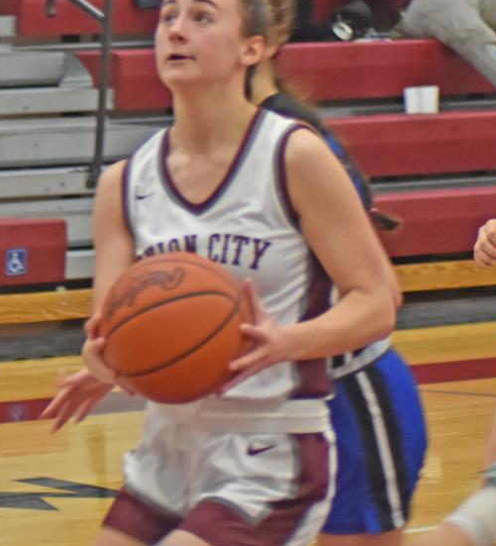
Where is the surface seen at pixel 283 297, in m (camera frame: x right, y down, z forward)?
(0.05, 0.04, 6.15)

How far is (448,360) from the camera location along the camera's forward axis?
17.0 metres

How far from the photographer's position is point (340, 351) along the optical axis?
598 cm

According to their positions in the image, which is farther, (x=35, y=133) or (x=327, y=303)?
(x=35, y=133)

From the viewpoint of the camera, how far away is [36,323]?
1847 cm

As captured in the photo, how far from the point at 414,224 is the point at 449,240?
27cm

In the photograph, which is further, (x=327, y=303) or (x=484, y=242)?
(x=484, y=242)

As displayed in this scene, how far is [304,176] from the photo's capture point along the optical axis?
238 inches

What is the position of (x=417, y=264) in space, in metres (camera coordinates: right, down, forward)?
(0.85, -0.04, 20.20)

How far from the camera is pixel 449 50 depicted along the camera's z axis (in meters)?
21.1

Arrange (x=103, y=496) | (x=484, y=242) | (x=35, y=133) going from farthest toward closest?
1. (x=35, y=133)
2. (x=103, y=496)
3. (x=484, y=242)

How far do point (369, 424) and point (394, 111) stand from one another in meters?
14.6

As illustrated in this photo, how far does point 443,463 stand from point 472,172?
335 inches

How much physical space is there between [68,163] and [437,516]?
8.33 m

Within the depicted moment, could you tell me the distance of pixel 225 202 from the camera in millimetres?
6070

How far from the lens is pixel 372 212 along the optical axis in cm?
697

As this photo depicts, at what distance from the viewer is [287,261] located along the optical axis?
6115 mm

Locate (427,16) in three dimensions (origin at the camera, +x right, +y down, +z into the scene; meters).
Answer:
(0.92, -1.32, 20.77)

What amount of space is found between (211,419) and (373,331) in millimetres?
298

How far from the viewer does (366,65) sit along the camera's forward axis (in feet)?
67.9

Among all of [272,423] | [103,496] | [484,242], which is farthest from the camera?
[103,496]

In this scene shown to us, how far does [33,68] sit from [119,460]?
23.1 feet

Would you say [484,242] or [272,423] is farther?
[484,242]
